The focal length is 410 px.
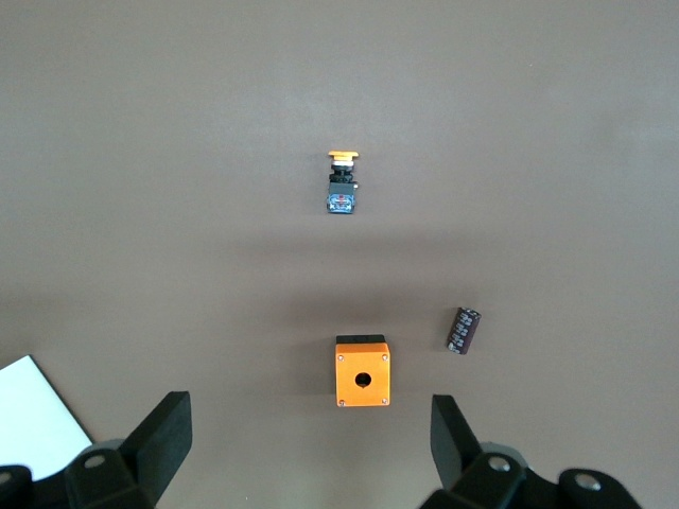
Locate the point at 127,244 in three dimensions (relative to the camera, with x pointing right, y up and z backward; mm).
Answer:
(-301, 16, -573)

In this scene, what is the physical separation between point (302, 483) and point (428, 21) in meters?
0.70

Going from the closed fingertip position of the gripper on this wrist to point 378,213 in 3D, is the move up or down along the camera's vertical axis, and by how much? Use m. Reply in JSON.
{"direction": "up", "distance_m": 0.118}

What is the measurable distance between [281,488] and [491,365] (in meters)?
0.39

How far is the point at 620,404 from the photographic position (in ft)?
2.07

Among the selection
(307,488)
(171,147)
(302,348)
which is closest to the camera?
(171,147)

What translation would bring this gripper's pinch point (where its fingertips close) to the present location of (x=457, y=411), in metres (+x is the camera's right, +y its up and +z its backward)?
(0.048, 0.010, 0.033)

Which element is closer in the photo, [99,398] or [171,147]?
[171,147]

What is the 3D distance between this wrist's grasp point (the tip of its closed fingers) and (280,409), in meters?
0.50

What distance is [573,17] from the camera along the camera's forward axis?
0.52 meters

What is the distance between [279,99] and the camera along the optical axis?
536 mm

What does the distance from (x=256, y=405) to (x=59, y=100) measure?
50.3cm

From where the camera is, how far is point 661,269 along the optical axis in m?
0.59

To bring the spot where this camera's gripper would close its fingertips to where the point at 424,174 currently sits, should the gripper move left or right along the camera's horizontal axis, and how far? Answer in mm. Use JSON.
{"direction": "right", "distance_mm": 123}

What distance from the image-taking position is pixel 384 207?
56.6 cm

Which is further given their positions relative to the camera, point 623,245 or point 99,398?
point 99,398

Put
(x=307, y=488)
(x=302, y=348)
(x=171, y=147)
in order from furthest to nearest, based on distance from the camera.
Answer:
(x=307, y=488)
(x=302, y=348)
(x=171, y=147)

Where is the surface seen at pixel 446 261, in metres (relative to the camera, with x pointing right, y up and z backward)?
(0.147, -0.007, -0.582)

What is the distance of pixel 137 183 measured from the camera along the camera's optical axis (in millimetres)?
557

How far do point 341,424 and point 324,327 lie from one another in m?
0.16

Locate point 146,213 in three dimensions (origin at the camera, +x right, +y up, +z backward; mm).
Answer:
(-270, 59, -565)

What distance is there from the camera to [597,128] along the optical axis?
547 mm

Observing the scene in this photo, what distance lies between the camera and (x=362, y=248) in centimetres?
57.7

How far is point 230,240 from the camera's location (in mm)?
573

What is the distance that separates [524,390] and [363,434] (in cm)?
25.6

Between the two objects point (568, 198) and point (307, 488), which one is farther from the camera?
point (307, 488)

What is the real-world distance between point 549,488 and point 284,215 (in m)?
0.50
